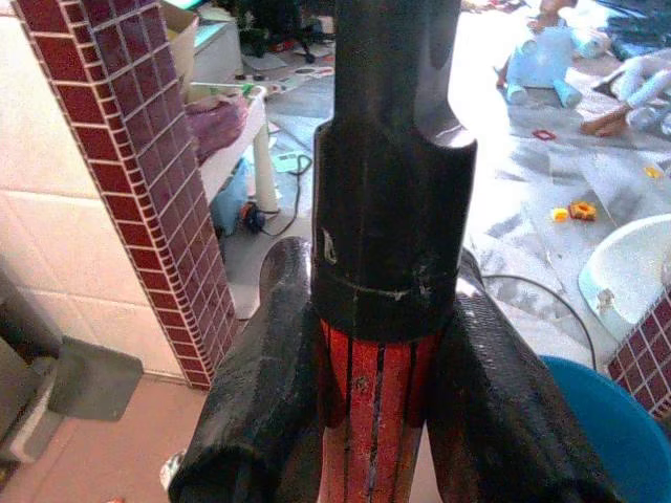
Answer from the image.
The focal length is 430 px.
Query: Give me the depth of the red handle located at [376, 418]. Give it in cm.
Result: It's roughly 7.2 centimeters from the lens.
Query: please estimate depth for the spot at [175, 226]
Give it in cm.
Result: It's about 67.3 centimeters away.
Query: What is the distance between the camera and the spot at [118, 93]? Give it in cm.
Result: It's roughly 50.0 centimeters from the lens.
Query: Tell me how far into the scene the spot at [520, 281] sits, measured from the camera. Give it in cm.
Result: Approximately 116.0 centimeters.
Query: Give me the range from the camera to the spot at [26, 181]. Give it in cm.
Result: Looks like 61.5 centimeters.
